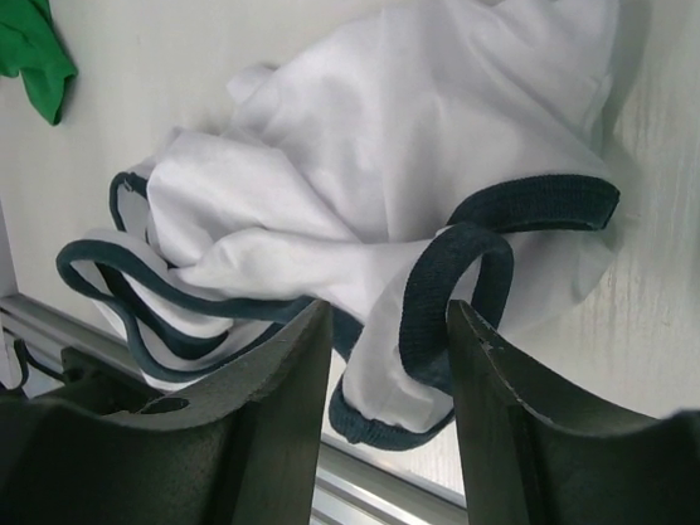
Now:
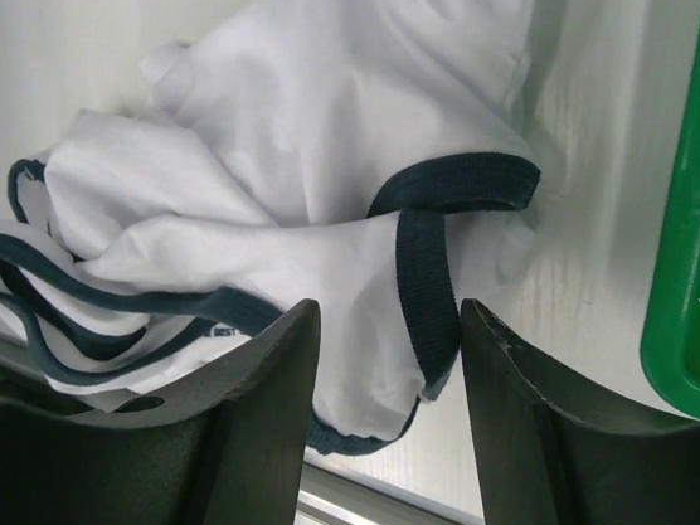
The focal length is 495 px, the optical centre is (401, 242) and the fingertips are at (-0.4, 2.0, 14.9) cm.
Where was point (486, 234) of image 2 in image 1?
[563, 253]
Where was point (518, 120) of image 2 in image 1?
[596, 140]
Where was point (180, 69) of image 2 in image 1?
[267, 90]
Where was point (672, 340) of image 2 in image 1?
out of view
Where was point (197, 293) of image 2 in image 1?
[279, 301]
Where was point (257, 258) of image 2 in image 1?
[339, 271]
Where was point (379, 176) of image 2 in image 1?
[456, 196]
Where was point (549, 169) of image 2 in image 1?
[628, 188]
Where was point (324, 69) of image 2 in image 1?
[406, 93]
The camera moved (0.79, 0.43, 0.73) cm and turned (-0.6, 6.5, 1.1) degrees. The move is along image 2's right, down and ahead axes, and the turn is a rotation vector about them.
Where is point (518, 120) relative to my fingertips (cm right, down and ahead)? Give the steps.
In image 1: (596, 140)
Lens distortion: small
With the camera's turn undone = (596, 140) rotated by (0.6, -6.5, -1.1) degrees = (532, 135)
Parallax in y = 135 - 120 = 15 px
Pixels from centre = 135 - 242 = -107 px
Depth = (focal length * move down - pixels from centre * move ahead) / parallax = (495 * 0.43 - (-107) * 0.73) / 15 = (212.85 - (-78.11)) / 15 = 290.96 / 15 = 19.4 cm
Right of the camera = (x - centre x) * depth / focal length = (518 - 401) * 19.4 / 495 = 4.6 cm
Down from the camera = (y - centre y) * depth / focal length = (120 - 242) * 19.4 / 495 = -4.8 cm
From the fingertips = (right, down, depth) - fingertips = (4.6, -4.8, 19.4) - (-0.4, 2.0, 14.9) = (5.0, -6.8, 4.5) cm
Between the fingers? no
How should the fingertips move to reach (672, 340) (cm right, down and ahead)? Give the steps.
In image 1: out of view, so can't triangulate
Estimated depth ≈ 14.0 cm
Right of the camera = (x - centre x) * depth / focal length = (672 - 401) * 14.0 / 495 = 7.7 cm
Down from the camera = (y - centre y) * depth / focal length = (340 - 242) * 14.0 / 495 = 2.8 cm
From the fingertips = (right, down, depth) - fingertips = (7.7, 2.8, 14.0) - (-0.4, 2.0, 14.9) = (8.1, 0.8, -0.9) cm
Between the fingers? no
